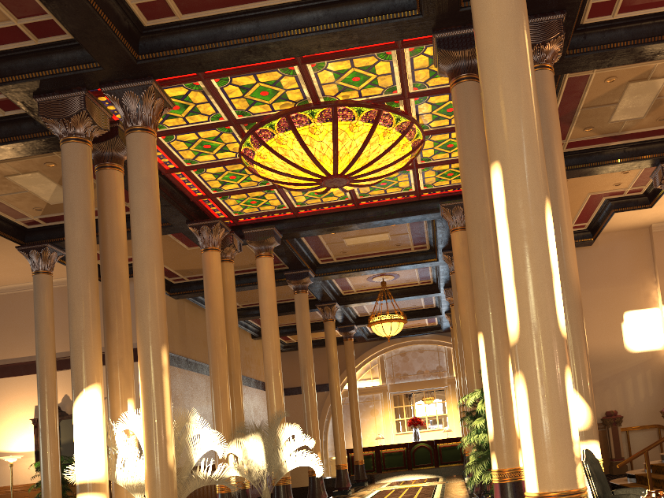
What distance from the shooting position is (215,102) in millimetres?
10002

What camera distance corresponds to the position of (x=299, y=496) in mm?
21251

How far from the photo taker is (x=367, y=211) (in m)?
14.4

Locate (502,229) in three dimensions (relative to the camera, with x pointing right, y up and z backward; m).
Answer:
(1.05, 0.12, -4.26)

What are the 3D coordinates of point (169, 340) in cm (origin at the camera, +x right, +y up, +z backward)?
(-423, -240, -1825)

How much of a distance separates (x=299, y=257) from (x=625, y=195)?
742 cm

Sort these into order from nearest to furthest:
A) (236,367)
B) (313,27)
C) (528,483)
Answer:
(528,483)
(313,27)
(236,367)

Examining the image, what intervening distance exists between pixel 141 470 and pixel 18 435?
10.2m

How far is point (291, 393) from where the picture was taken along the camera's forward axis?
97.3 ft

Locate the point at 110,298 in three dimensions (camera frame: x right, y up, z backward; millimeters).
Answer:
(-2857, -657, -9159)

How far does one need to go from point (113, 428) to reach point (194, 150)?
4.79m

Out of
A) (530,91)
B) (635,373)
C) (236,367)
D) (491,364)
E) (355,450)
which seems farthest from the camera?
(355,450)

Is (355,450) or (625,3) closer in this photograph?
(625,3)

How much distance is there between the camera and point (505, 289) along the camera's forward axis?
4194mm

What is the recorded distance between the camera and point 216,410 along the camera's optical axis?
12.5m

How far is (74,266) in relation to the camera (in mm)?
8438

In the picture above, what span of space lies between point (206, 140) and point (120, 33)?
309 centimetres

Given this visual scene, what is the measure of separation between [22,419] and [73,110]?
11.0 metres

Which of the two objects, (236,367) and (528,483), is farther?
(236,367)

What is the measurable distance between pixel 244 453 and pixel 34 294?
17.2 feet

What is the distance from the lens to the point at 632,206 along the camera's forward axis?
1507 centimetres

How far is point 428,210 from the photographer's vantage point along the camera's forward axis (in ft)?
46.5

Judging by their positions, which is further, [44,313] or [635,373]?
[635,373]
